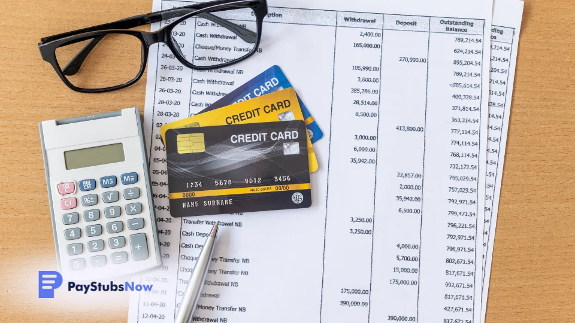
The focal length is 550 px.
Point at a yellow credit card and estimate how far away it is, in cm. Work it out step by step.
Location: (245, 115)
Opposite edges: (160, 128), (301, 113)
Apparent span = √((301 - 160)² + (128 - 113)²) = 142 px
Actual span ≈ 8.6 cm
Distance = focal length × actual span / apparent span = 550 × 8.6 / 142 = 33.3 cm
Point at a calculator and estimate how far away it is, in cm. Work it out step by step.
Location: (100, 195)
Opposite edges: (88, 116), (111, 276)
Apparent span = √((111 - 88)² + (276 - 116)²) = 162 px
Actual span ≈ 9.4 cm
Distance = focal length × actual span / apparent span = 550 × 9.4 / 162 = 31.9 cm
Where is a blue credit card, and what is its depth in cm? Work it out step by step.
Location: (265, 88)
Opposite edges: (238, 88), (323, 132)
Apparent span = √((323 - 238)² + (132 - 88)²) = 96 px
Actual span ≈ 5.9 cm
Distance = focal length × actual span / apparent span = 550 × 5.9 / 96 = 33.8 cm
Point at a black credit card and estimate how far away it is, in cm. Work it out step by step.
Location: (238, 168)
Opposite edges: (168, 174), (308, 163)
Apparent span = √((308 - 168)² + (174 - 163)²) = 140 px
Actual span ≈ 8.4 cm
Distance = focal length × actual span / apparent span = 550 × 8.4 / 140 = 33.0 cm
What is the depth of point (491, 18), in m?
0.34
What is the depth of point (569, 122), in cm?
34.2
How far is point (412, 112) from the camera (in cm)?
33.7
